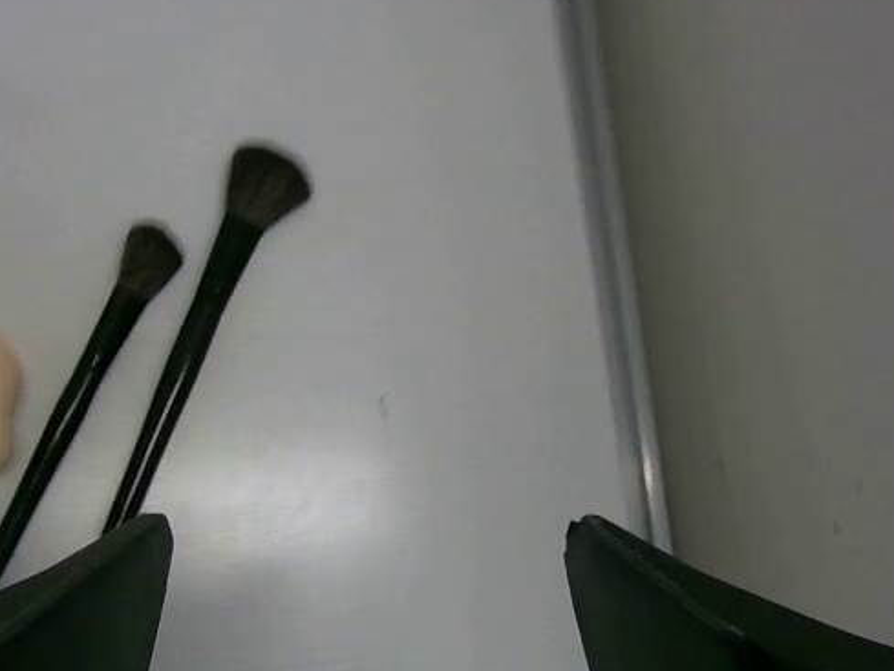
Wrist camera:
How far must the jaws travel forward to reach the level of the black brush at (266,180)? Roughly is fine. Say it as you would aloud.
Answer: twenty-one centimetres
sideways move needed to align with the black brush at (266,180)? Roughly is fine. Say it as you would aloud.
Answer: left: five centimetres
